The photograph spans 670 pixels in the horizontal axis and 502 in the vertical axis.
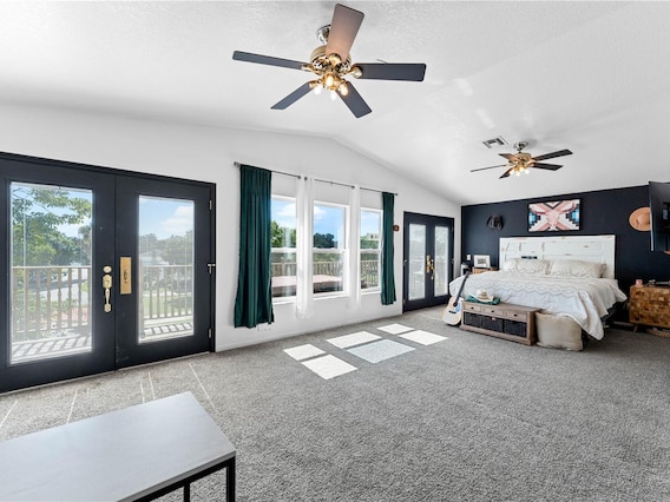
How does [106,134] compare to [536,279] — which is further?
[536,279]

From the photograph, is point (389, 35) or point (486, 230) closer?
point (389, 35)

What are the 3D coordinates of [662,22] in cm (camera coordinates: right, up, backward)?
(237, 165, -211)

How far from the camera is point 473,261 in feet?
23.2

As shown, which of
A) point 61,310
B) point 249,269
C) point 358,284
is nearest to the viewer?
point 61,310

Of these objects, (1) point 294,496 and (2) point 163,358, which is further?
(2) point 163,358

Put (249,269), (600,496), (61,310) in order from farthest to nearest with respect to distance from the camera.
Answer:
(249,269) > (61,310) > (600,496)

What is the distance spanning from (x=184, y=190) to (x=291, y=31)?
7.25 feet

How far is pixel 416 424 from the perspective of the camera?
86.8 inches

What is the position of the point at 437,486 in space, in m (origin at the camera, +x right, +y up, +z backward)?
(0.55, -1.26, -1.63)

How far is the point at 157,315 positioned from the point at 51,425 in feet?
4.43

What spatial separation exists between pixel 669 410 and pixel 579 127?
309 centimetres

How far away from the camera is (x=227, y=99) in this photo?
306cm

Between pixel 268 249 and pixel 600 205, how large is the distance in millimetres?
5818

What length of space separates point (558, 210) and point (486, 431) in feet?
17.6

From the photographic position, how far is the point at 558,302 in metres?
3.91

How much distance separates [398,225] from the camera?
19.2ft

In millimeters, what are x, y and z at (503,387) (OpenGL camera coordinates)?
(1553, -1251, -2760)

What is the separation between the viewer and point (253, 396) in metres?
2.69

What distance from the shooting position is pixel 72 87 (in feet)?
8.49

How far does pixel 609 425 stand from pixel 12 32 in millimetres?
4582

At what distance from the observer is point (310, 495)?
1606mm

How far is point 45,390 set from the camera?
2865 mm
